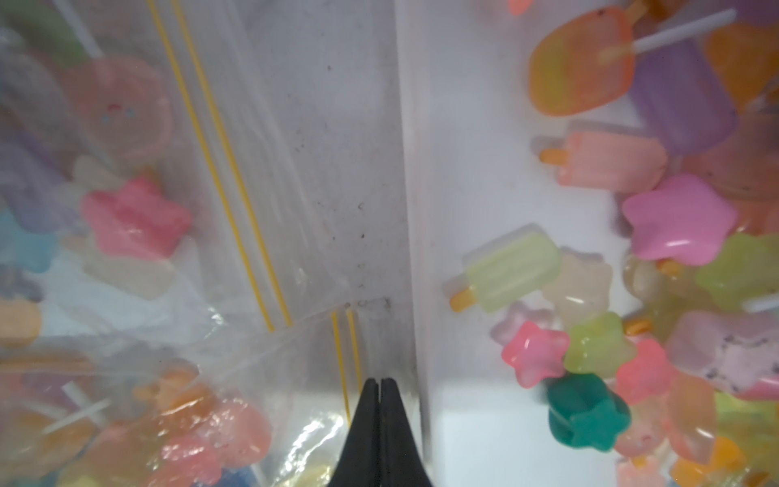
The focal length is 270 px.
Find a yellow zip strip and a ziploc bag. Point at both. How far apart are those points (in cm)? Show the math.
Yellow zip strip: at (250, 212), depth ~ 8.4 cm
Ziploc bag: at (144, 242), depth ~ 7.9 cm
Gap in the image plane ~ 2.9 cm
Depth gap = 8.4 - 7.9 = 0.5 cm
Total distance = sqrt(gap in the image plane**2 + depth gap**2) = sqrt(2.9**2 + 0.5**2) = 2.9 cm
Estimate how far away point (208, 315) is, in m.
0.093
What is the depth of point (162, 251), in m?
0.081
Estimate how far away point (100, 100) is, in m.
0.070
